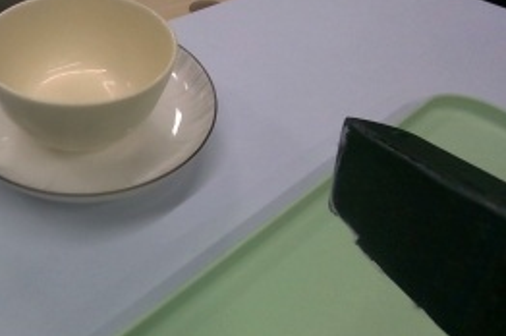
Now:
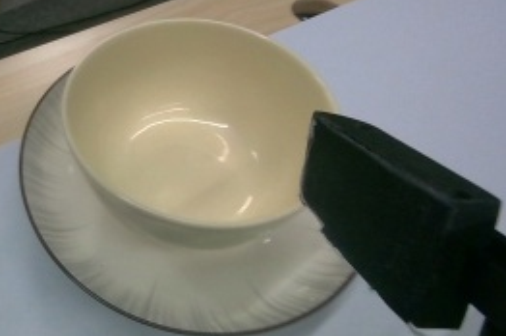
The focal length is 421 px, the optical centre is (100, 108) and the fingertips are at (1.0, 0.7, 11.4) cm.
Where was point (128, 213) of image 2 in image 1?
[32, 112]
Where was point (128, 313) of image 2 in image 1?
[35, 189]
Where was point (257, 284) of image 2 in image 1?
[131, 176]
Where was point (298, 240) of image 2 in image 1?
[164, 149]
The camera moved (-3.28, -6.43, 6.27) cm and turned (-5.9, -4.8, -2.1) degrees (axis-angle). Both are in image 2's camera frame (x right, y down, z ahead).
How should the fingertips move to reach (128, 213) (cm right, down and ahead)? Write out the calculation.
In image 1: (32, 112)
Lens distortion: small
Corrected for the turn = (32, 112) rotated by (5.9, 4.8, 2.1) degrees = (68, 67)
Parallax in y = 67 − 213 = -146 px
Pixels from centre = 67 − 108 = -41 px
Depth = (focal length × move down − pixels from centre × move ahead) ÷ parallax = (421 × (-6.43) − (-41) × 6.27) ÷ (-146) = (-2707.03 − (-257.07)) ÷ (-146) = -2449.96 ÷ (-146) = 16.8 cm
Right of the camera = (x − centre x) × depth ÷ focal length = (128 − 100) × 16.8 ÷ 421 = 1.1 cm
Down from the camera = (y − centre y) × depth ÷ focal length = (213 − 108) × 16.8 ÷ 421 = 4.2 cm
From the fingertips = (right, down, depth) − fingertips = (1.1, 4.2, 16.8) − (1.0, 0.7, 11.4) = (0.1, 3.5, 5.4) cm
Between the fingers? no
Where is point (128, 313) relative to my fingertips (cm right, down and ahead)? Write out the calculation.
In image 1: (35, 189)
Lens distortion: small
Corrected for the turn = (35, 189) rotated by (5.9, 4.8, 2.1) degrees = (69, 142)
Parallax in y = 142 − 313 = -171 px
Pixels from centre = 142 − 108 = 34 px
Depth = (focal length × move down − pixels from centre × move ahead) ÷ parallax = (421 × (-6.43) − 34 × 6.27) ÷ (-171) = (-2707.03 − 213.18) ÷ (-171) = -2920.21 ÷ (-171) = 17.1 cm
Right of the camera = (x − centre x) × depth ÷ focal length = (128 − 100) × 17.1 ÷ 421 = 1.1 cm
Down from the camera = (y − centre y) × depth ÷ focal length = (313 − 108) × 17.1 ÷ 421 = 8.3 cm
From the fingertips = (right, down, depth) − fingertips = (1.1, 8.3, 17.1) − (1.0, 0.7, 11.4) = (0.1, 7.6, 5.7) cm
Between the fingers? no
